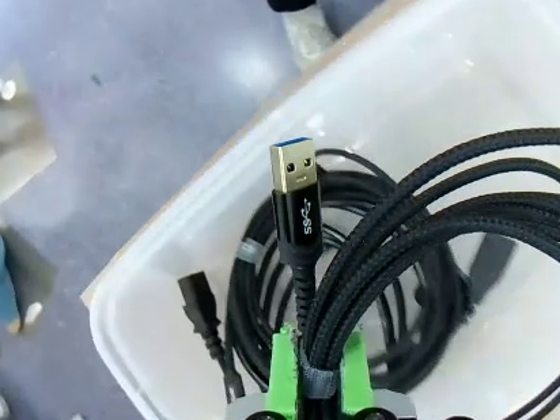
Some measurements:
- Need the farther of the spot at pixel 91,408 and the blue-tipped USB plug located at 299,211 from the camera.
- The spot at pixel 91,408.
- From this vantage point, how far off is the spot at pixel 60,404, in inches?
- Estimated at 56.0 inches.
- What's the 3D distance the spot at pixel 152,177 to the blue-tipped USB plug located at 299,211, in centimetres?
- It comes to 126.1 centimetres.
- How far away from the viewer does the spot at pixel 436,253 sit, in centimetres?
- Its depth is about 29.0 centimetres.
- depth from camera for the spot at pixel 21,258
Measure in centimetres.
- Looks like 142.6 centimetres.
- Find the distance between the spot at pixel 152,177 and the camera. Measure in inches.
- About 52.5 inches.
